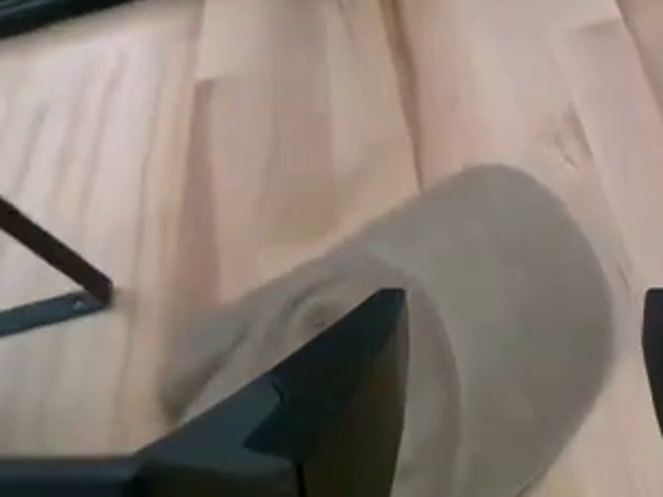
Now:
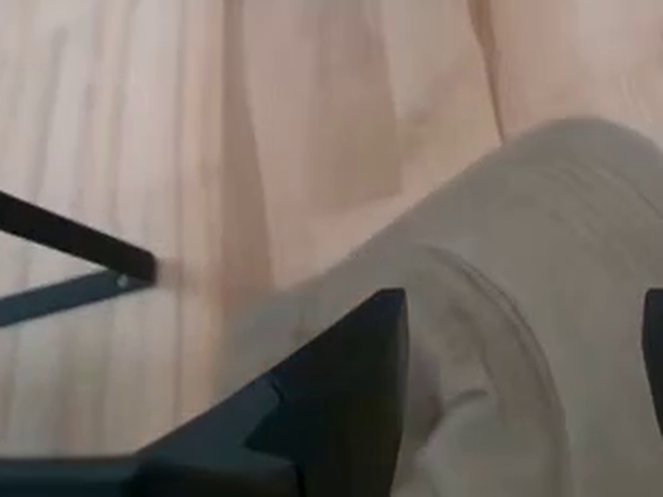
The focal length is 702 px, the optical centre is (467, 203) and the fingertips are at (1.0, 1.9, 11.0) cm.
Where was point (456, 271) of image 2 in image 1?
[394, 279]
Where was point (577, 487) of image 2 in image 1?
[465, 440]
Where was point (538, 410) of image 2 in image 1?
[438, 378]
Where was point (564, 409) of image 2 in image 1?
[459, 378]
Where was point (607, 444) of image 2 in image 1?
[496, 408]
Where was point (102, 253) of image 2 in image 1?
[78, 273]
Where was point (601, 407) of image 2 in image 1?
[492, 377]
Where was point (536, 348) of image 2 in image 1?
[442, 332]
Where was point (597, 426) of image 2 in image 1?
[485, 393]
